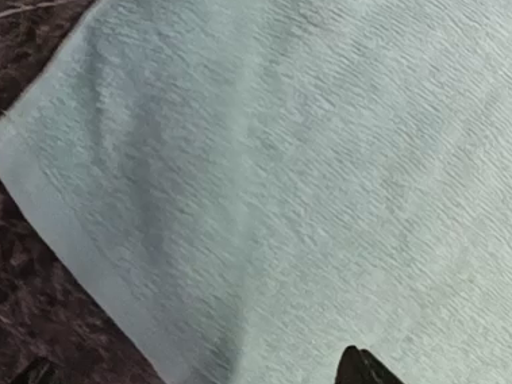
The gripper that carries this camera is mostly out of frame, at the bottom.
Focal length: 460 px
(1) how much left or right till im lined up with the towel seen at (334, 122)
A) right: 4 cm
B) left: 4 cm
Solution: A)
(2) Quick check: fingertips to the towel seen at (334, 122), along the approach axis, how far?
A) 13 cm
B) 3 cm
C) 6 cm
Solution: C)
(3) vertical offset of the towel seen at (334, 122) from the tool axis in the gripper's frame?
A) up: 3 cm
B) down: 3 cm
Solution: A)
